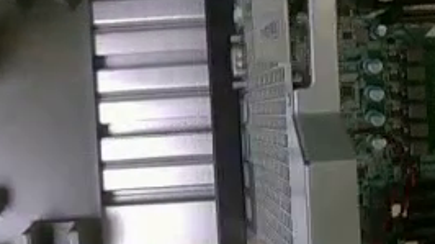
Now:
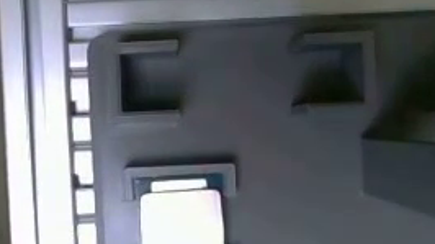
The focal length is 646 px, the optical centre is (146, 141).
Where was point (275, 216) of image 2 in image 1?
out of view
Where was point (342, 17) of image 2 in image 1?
out of view
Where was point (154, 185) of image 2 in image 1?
out of view
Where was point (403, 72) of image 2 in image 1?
out of view
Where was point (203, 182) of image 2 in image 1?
out of view
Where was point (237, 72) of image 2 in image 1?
out of view
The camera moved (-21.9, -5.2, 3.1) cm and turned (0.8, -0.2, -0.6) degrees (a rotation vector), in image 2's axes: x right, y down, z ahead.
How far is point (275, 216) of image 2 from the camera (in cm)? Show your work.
Match in image 1: out of view, so can't triangulate
Depth ≈ 34.1 cm
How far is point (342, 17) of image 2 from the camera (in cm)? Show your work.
Match in image 1: out of view, so can't triangulate
Depth ≈ 34.3 cm
